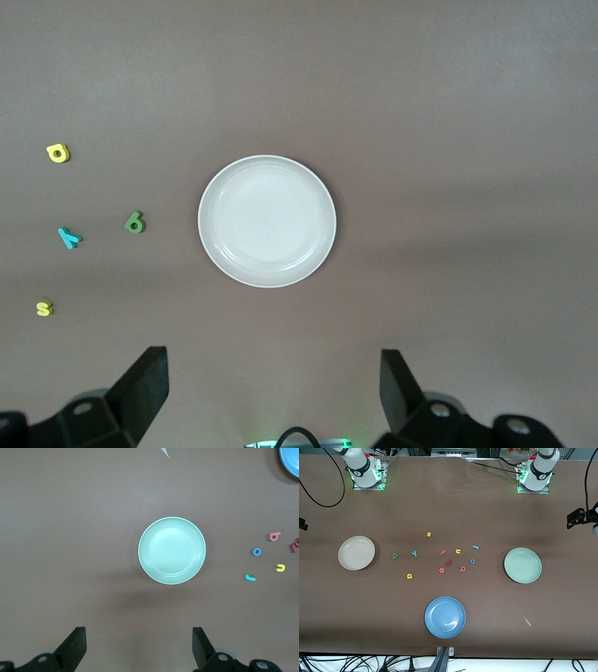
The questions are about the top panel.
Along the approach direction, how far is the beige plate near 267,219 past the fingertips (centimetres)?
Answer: 37.9cm from the fingertips.
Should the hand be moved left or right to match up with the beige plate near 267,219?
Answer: Hmm, left.
